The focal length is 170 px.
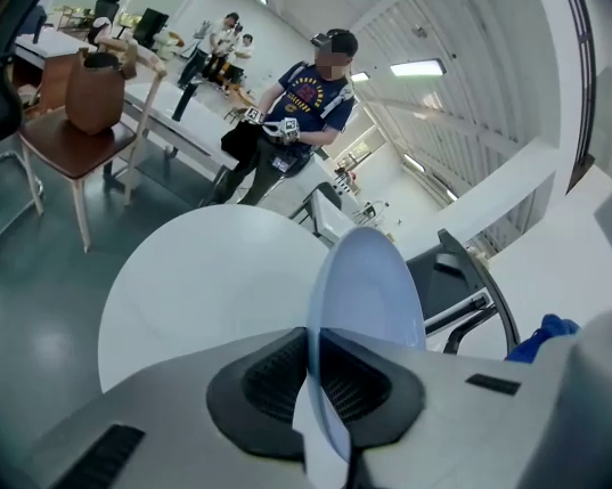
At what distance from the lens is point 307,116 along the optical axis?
0.88 meters

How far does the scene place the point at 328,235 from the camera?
3.354 feet

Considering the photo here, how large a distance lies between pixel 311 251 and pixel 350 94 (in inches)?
39.93

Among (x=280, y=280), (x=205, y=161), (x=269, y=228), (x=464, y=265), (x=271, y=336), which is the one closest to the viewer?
(x=271, y=336)

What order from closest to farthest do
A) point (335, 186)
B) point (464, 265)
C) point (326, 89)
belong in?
point (464, 265) < point (326, 89) < point (335, 186)

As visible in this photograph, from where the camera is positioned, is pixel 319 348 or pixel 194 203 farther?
pixel 194 203

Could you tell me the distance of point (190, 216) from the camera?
0.704 feet

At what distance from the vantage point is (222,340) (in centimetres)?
17.2

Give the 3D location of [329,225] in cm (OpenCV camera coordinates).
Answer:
(14.9, -12.1, 106.0)

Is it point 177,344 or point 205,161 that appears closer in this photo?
point 177,344

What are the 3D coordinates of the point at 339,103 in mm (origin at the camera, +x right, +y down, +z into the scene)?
(187, -814, 815)

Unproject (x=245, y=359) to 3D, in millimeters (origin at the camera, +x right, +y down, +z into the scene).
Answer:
(-28, 53, 68)

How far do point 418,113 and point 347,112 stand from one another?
3008mm

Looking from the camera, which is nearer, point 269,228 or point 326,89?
point 269,228

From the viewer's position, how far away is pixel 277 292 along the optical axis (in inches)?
10.50

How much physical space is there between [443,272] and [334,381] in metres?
0.77

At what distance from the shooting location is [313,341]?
0.10 metres

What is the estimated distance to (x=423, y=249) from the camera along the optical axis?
3.670ft

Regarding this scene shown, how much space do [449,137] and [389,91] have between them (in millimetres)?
1883

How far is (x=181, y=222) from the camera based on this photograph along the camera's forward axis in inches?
7.85

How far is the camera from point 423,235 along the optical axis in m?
1.16

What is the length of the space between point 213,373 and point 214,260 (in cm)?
17.9

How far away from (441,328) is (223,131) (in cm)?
137.2
